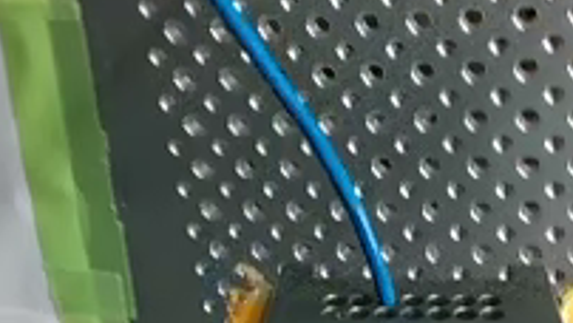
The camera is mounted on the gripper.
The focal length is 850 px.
<question>What distance separates the point at [341, 148] from the camera (centimetres)?</question>
<answer>About 35.4 cm</answer>
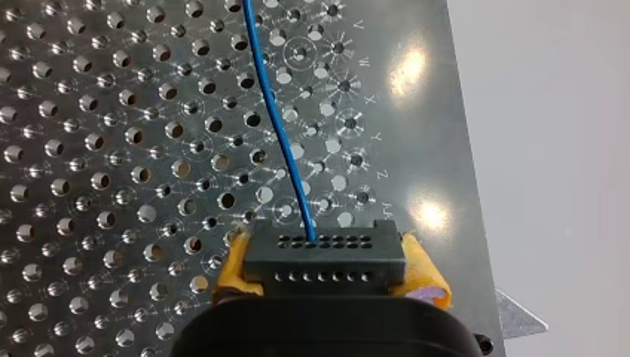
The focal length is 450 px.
<question>What distance separates the point at [615, 110] from the camera (centimetres)?</question>
<answer>About 25.4 cm</answer>
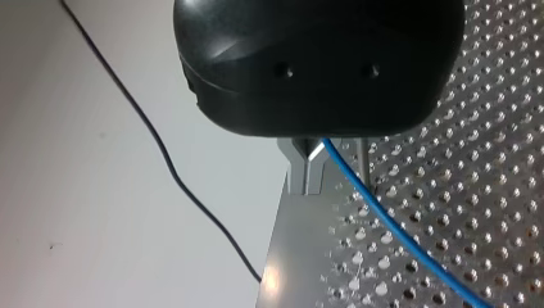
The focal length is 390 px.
<question>What distance separates the point at [316, 262] from the camera (centimetres)?</question>
<answer>About 31.1 cm</answer>
